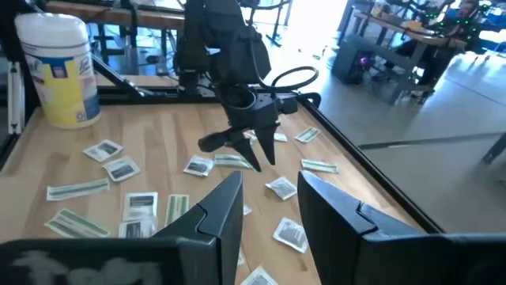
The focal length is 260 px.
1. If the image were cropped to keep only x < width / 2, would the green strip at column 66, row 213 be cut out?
no
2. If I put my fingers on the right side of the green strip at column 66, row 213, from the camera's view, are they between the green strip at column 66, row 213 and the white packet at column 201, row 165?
yes
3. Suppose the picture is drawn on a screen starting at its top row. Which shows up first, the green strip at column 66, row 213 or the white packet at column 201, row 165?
the white packet
